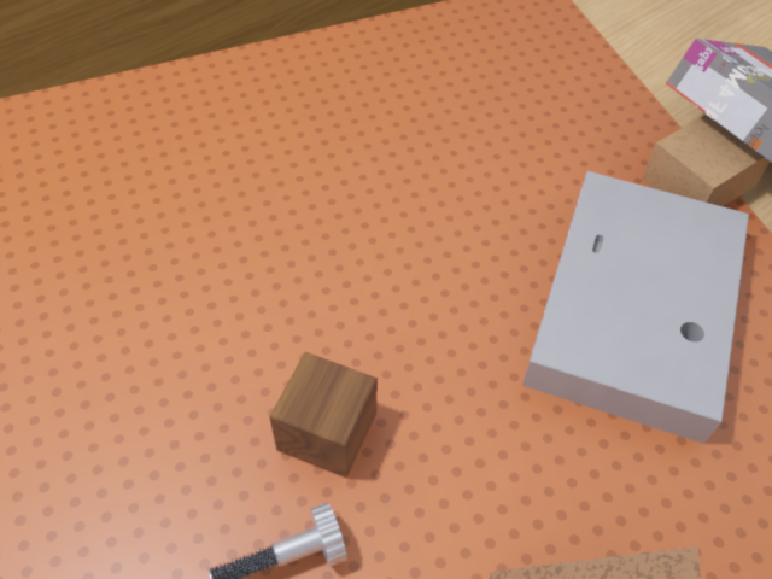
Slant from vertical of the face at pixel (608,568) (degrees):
47
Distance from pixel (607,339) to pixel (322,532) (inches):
6.1
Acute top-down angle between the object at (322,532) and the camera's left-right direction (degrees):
22
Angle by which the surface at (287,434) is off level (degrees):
90
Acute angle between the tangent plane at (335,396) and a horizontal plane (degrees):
0
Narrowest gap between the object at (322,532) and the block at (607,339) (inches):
4.3
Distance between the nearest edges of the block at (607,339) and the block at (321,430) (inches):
2.8
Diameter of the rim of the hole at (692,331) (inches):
0.4
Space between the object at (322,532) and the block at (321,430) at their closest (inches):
0.7
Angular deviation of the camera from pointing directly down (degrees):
36
